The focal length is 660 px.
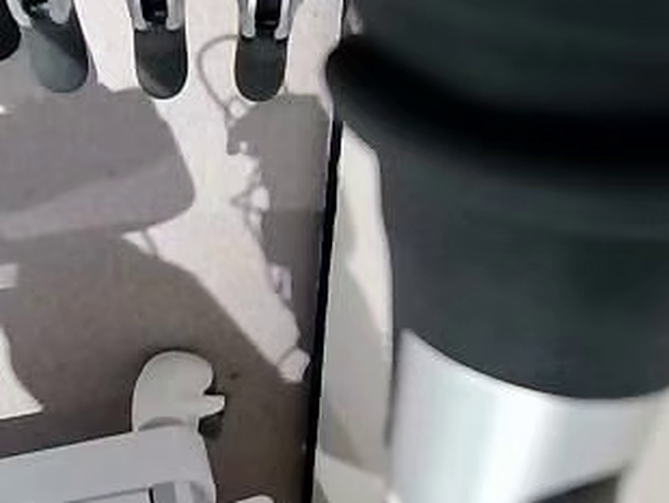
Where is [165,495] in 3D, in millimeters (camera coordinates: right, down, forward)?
(-153, 221, 581)

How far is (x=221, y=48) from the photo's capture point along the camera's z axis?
25.35 inches

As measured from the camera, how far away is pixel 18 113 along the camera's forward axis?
0.603 meters

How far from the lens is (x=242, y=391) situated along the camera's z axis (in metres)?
0.783

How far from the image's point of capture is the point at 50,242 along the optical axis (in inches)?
25.75

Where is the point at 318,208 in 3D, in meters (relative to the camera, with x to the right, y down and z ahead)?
(-0.021, -0.047, 0.730)

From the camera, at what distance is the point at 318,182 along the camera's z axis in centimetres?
71.9

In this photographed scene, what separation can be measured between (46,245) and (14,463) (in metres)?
0.222

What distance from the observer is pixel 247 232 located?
0.715 meters

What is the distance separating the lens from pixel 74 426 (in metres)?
0.733

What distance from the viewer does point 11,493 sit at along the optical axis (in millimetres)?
562

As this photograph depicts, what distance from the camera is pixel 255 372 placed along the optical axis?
778mm

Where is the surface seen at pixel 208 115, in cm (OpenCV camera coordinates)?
(-12.8, -13.7, 66.1)
